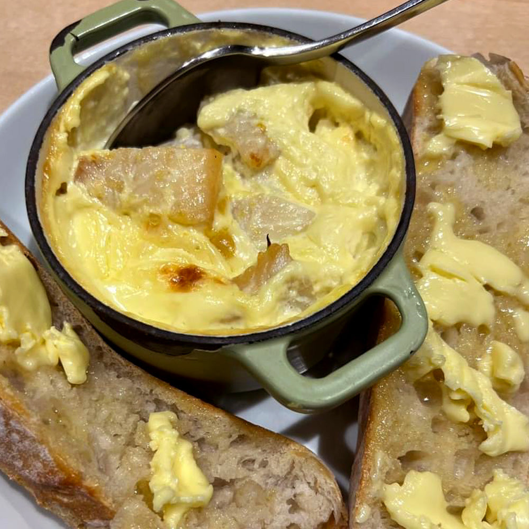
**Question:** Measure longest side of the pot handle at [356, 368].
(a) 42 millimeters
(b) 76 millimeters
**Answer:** a

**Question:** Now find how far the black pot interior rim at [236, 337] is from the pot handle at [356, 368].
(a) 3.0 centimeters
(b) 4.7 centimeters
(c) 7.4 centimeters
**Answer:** a

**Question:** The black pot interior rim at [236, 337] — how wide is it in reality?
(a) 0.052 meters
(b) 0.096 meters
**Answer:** b

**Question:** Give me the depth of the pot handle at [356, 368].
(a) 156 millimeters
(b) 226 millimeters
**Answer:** b

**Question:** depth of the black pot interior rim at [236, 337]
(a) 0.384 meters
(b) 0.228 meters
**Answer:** b

